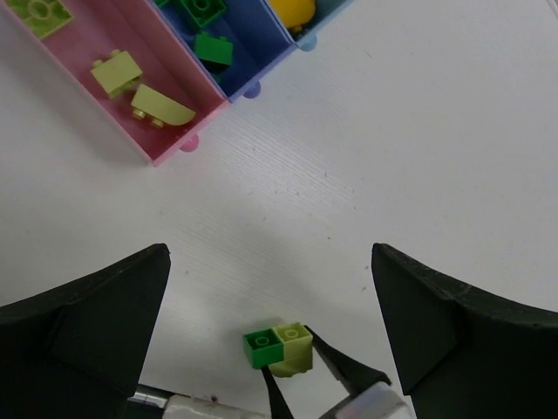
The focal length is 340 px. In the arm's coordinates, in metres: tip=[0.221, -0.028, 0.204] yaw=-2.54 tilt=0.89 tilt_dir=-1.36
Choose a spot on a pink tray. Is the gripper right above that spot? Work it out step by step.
Pink tray: at (105, 25)
Where the gripper would land: (190, 215)
Offset right in the image ≈ -0.066 m
Offset up in the image ≈ 0.160 m
Image right, in the arm's axes = (cos(yaw), sin(yaw)) = (cos(-2.54), sin(-2.54)) = (-0.824, -0.566)
Image up, in the arm's axes = (-sin(yaw), cos(yaw)) = (0.566, -0.824)
Move = offset right * image right + offset up * image up = -0.066 * (-0.824, -0.566) + 0.160 * (0.566, -0.824) = (0.145, -0.094) m
Goal = tip + move = (0.221, -0.028) + (0.145, -0.094) = (0.366, -0.122) m
Distance to move = sqrt(0.145^2 + (-0.094)^2) = 0.173 m
Lined up (within 0.02 m)? 0.173 >= 0.02, so no
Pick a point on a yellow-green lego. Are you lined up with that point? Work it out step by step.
Yellow-green lego: at (117, 74)
Where the gripper would land: (190, 215)
Offset right in the image ≈ -0.059 m
Offset up in the image ≈ 0.113 m
Image right, in the arm's axes = (cos(yaw), sin(yaw)) = (cos(-2.54), sin(-2.54)) = (-0.824, -0.566)
Image up, in the arm's axes = (-sin(yaw), cos(yaw)) = (0.566, -0.824)
Move = offset right * image right + offset up * image up = -0.059 * (-0.824, -0.566) + 0.113 * (0.566, -0.824) = (0.113, -0.060) m
Goal = tip + move = (0.221, -0.028) + (0.113, -0.060) = (0.334, -0.088) m
Distance to move = sqrt(0.113^2 + (-0.060)^2) = 0.128 m
Lined up (within 0.02 m)? 0.128 >= 0.02, so no
